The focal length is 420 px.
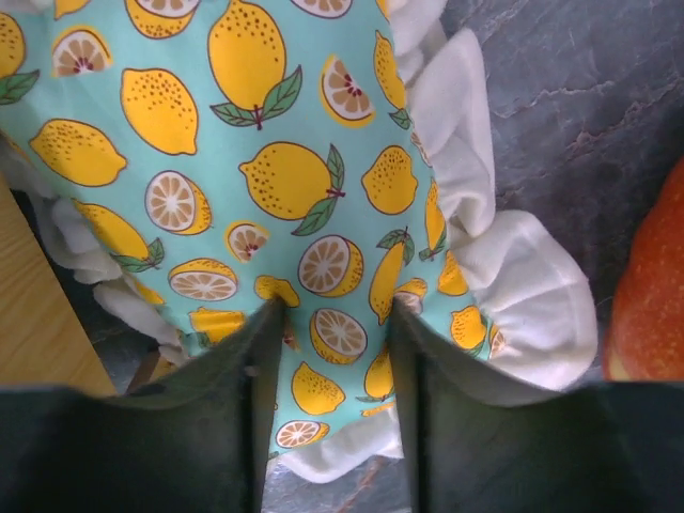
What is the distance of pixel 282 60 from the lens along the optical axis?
109 mm

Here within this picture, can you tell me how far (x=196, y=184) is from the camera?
12.0 centimetres

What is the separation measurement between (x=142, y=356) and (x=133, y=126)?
12.9cm

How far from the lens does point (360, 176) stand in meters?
0.124

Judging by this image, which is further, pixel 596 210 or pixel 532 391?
pixel 596 210

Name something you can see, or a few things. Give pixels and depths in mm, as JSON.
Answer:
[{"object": "pillow", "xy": [267, 159], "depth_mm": 116}]

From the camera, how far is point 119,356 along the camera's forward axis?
20.2 centimetres

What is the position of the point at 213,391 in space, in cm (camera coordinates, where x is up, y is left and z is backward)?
(-2.3, 2.2, -7.3)

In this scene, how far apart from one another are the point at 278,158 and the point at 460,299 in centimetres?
8.8

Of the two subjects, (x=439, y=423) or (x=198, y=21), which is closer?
(x=439, y=423)

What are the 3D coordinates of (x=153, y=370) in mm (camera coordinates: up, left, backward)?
(-51, 85, -189)

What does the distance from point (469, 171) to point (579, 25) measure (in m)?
0.075

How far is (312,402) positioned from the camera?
0.145 m

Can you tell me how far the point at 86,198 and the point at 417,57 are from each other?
12.2 centimetres

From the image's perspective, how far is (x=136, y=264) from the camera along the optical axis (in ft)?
0.449

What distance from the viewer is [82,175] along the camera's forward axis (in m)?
0.123

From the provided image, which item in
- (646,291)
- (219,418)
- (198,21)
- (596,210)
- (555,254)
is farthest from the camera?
(596,210)

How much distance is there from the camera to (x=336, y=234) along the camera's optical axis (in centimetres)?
12.7
